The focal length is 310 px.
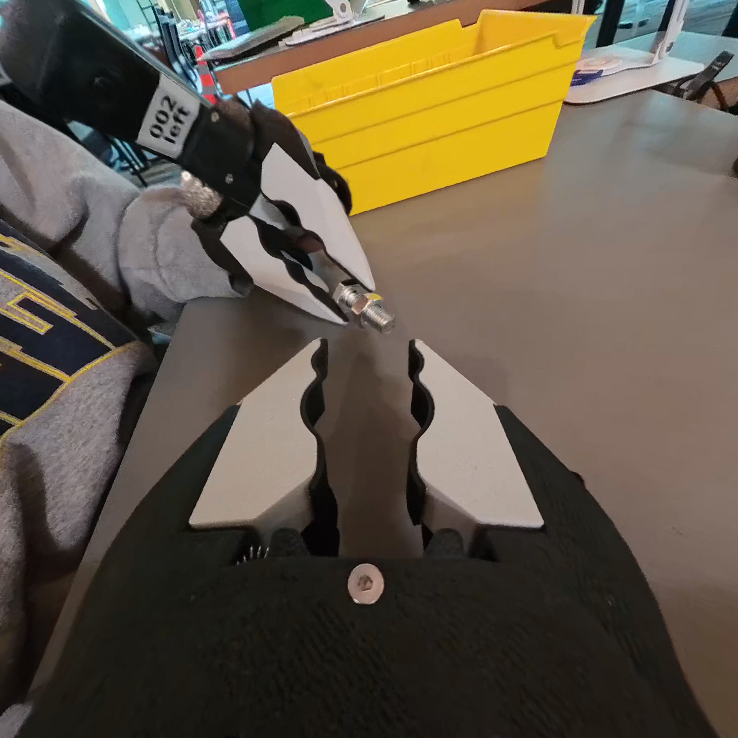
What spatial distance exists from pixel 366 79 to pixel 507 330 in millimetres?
415

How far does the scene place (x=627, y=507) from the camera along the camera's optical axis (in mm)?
136

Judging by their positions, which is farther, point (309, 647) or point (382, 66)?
point (382, 66)

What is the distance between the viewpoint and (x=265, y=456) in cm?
7.8

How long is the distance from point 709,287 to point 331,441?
0.842 feet

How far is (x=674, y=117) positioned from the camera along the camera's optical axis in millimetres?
338

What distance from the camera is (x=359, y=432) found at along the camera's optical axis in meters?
0.183

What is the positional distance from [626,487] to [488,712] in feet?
0.473

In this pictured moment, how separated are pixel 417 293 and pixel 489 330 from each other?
67mm

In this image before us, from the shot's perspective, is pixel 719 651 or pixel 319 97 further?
pixel 319 97

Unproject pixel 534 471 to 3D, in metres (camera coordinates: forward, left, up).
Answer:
(0.073, -0.039, -0.024)

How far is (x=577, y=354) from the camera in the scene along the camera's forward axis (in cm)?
18.6

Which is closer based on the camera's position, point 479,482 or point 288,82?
point 479,482

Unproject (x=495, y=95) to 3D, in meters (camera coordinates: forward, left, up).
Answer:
(0.281, -0.115, 0.248)

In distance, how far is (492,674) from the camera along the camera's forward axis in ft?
0.135

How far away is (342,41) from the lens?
1.616 feet

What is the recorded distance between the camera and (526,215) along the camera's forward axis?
11.19 inches
